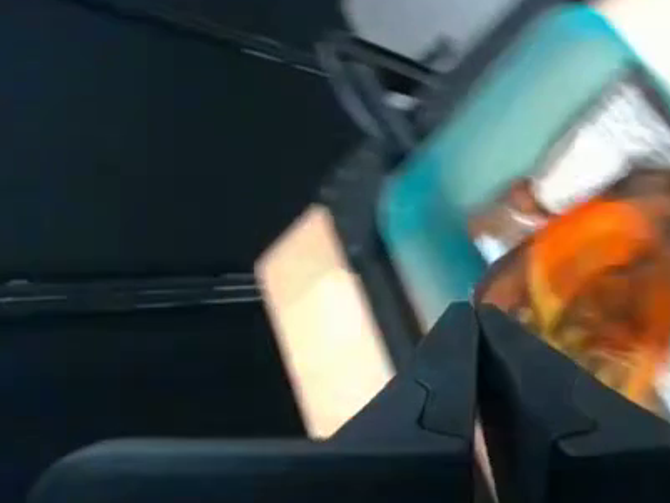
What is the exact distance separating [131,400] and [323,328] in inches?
23.87

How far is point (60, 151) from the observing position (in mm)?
882

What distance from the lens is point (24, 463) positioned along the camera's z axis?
793 millimetres

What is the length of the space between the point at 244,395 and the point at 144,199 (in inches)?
14.53

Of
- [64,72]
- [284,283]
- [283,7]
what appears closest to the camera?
[284,283]

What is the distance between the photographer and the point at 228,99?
3.692 ft

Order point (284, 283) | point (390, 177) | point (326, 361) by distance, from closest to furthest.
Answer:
1. point (390, 177)
2. point (326, 361)
3. point (284, 283)

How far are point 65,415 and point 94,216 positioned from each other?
28.9 centimetres

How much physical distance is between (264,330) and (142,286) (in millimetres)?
226

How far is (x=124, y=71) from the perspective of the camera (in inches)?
39.18

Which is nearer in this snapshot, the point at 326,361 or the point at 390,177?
the point at 390,177

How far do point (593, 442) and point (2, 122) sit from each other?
955 mm

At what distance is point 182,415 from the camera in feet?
3.002

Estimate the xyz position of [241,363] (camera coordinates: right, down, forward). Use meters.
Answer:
(-0.158, 0.194, 0.979)

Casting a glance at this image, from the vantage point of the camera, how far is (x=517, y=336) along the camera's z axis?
3.31 inches

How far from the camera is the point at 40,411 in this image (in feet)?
2.649

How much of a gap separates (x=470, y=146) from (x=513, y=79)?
0.117 feet

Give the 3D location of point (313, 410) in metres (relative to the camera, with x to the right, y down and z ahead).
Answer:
(-0.014, 0.110, 0.382)

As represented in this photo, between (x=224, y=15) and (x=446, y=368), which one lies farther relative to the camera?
(x=224, y=15)

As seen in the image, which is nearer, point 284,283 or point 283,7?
point 284,283

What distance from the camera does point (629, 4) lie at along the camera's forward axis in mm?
222

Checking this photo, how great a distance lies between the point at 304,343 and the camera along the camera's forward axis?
1.283 feet

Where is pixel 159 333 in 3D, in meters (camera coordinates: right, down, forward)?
(-0.272, 0.129, 0.910)
